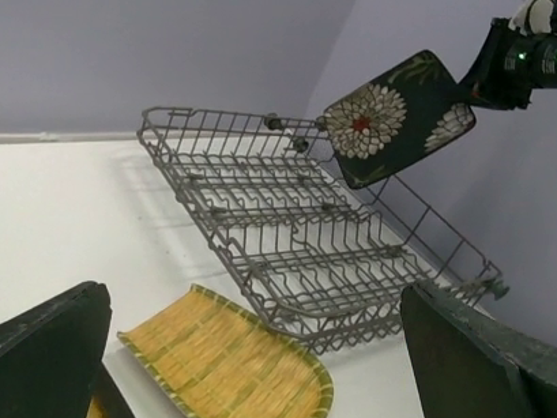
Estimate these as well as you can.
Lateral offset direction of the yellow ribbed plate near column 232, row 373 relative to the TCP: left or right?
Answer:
Left.
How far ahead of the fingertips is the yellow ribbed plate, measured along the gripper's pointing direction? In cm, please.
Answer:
15.8 cm.
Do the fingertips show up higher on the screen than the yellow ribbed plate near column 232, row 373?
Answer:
Yes.
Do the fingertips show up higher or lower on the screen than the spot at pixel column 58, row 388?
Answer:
Higher.
